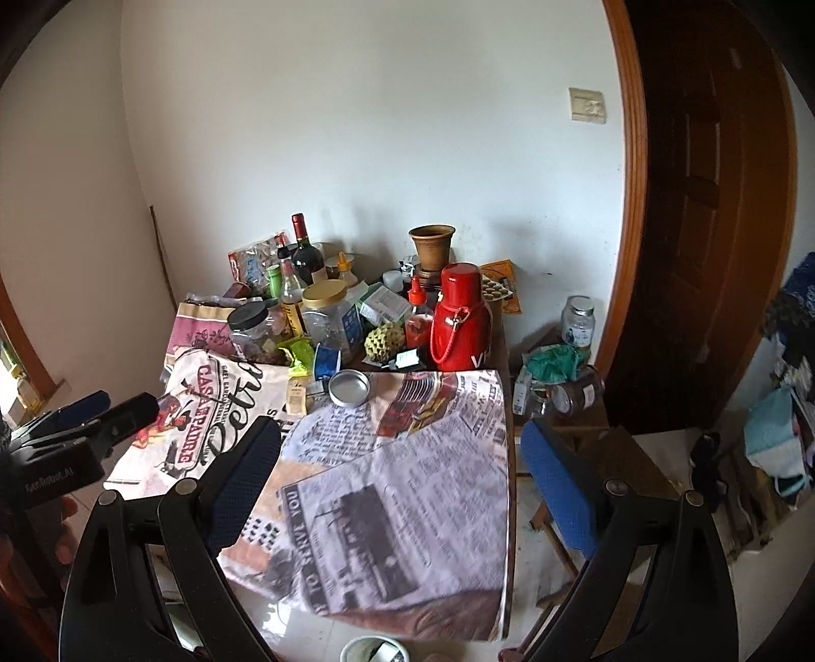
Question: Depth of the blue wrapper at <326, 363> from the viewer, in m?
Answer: Roughly 0.573 m from the viewpoint.

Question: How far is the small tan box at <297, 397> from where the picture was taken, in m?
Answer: Looks like 0.549 m.

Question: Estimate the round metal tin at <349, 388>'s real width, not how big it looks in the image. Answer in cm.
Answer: Close to 7.7 cm.

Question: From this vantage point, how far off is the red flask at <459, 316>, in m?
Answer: Somewhere near 0.474 m.

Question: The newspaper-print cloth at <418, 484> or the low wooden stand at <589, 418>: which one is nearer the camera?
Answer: That's the newspaper-print cloth.

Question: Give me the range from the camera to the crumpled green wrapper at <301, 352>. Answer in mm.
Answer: The crumpled green wrapper at <301, 352> sits about 597 mm away.

